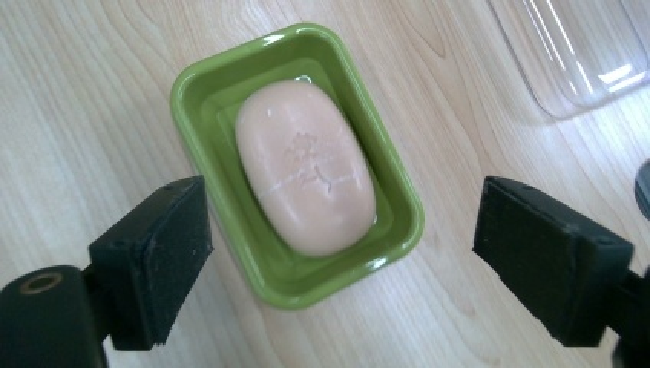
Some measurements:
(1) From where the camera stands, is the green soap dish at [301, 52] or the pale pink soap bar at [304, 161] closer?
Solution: The pale pink soap bar
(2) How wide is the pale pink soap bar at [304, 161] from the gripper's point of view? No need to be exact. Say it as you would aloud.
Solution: Six centimetres
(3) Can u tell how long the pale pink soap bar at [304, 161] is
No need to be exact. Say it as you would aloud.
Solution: Nine centimetres
